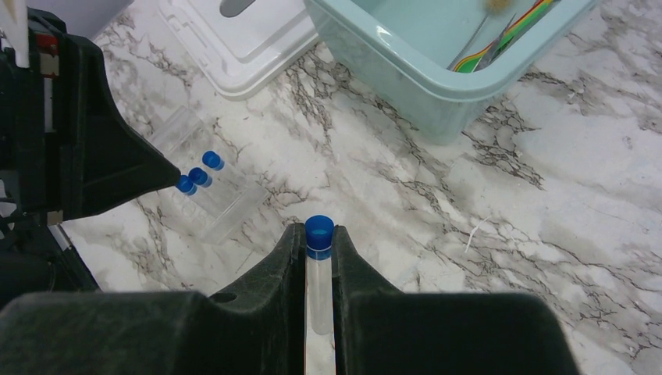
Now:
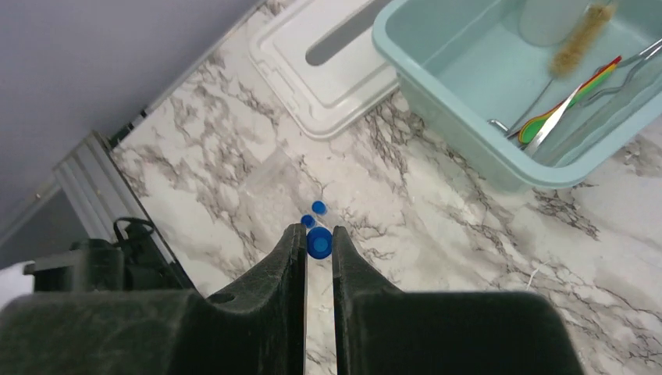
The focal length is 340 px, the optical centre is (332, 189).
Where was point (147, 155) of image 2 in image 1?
hidden
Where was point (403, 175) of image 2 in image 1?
[327, 131]
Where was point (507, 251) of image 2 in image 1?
[443, 209]
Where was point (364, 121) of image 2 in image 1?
[285, 75]
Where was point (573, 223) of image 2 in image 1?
[515, 172]
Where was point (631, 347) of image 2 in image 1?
[582, 307]
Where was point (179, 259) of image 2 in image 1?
[76, 245]
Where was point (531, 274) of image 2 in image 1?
[470, 233]
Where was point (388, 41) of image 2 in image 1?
out of view
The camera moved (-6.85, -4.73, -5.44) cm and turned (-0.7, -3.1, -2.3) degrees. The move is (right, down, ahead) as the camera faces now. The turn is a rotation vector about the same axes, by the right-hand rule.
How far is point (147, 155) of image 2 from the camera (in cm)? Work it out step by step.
In image 1: hidden, so can't triangulate
Depth ~ 51.5 cm
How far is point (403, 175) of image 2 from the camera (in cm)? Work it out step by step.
In image 1: (327, 131)
Lens distortion: small
Corrected for the turn = (327, 131) rotated by (0.7, 3.1, 2.3) degrees = (348, 127)
Parallax in x = 348 - 403 = -55 px
Pixels from centre = 348 - 332 = 16 px
Depth = (focal length * move right - pixels from centre * move ahead) / parallax = (340 * (-6.85) - 16 * (-5.44)) / (-55) = (-2329 - (-87.04)) / (-55) = -2241.96 / (-55) = 40.8 cm
